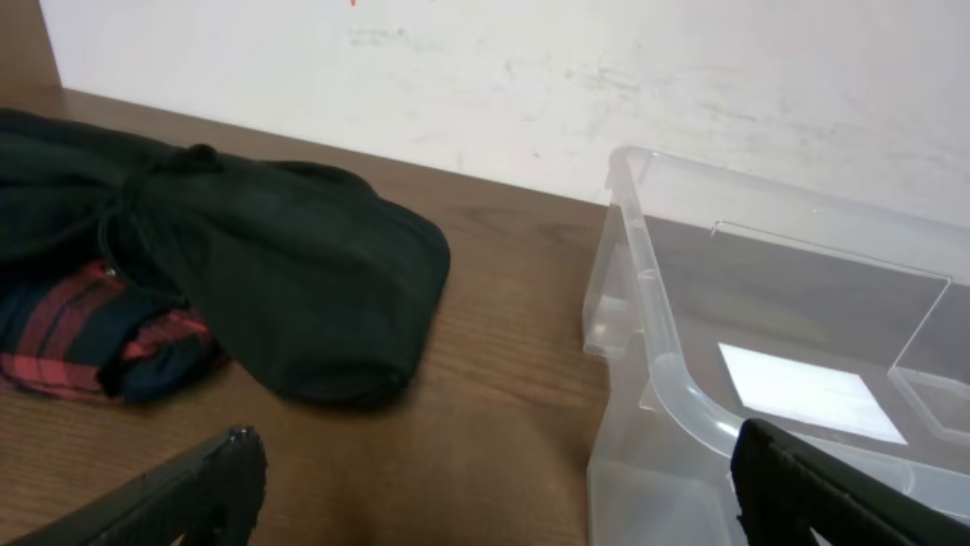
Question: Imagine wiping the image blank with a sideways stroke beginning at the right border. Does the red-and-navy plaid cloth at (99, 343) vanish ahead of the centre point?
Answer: no

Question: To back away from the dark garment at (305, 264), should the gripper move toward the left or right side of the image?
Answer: right

